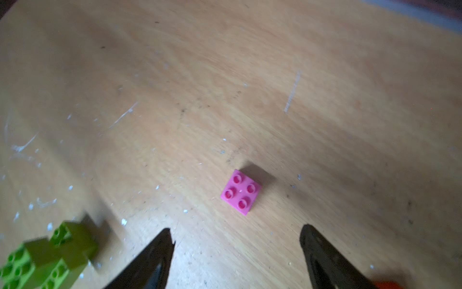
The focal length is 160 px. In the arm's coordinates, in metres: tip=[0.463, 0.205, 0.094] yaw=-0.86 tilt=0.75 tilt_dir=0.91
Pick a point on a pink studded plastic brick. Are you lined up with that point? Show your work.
Pink studded plastic brick: pixel (239, 194)
Where the gripper would land if lowered vertically: (246, 215)
Error right in the image: about -0.005 m
Error up in the image: about 0.020 m
Image right, in the arm's axes = (cos(yaw), sin(yaw)) = (cos(-0.86), sin(-0.86)) = (0.652, -0.758)
Image up, in the arm's axes = (-sin(yaw), cos(yaw)) = (0.758, 0.652)
Move = error right * image right + error up * image up = -0.005 * (0.652, -0.758) + 0.020 * (0.758, 0.652) = (0.012, 0.017) m
New position = tip + move = (0.463, 0.205) + (0.012, 0.017) = (0.475, 0.222) m
Distance to move = sqrt(0.012^2 + 0.017^2) = 0.021 m
Lined up (within 0.02 m)? 0.021 >= 0.02, so no
